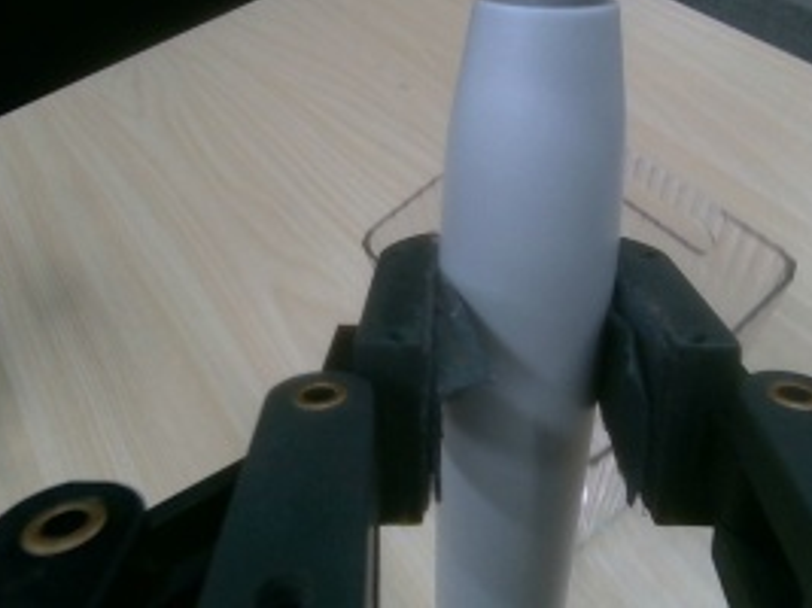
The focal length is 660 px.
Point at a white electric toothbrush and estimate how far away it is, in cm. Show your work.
Location: (536, 226)
Opposite edges: (439, 238), (618, 247)
Span in the image = √((618 - 439)² + (247 - 238)²) = 179 px
Actual span ≈ 2.4 cm
Depth = focal length · actual span / span in the image = 660 · 2.4 / 179 = 8.8 cm
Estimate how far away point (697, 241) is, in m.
0.22
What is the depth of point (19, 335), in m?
0.34
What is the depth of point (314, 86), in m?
0.45
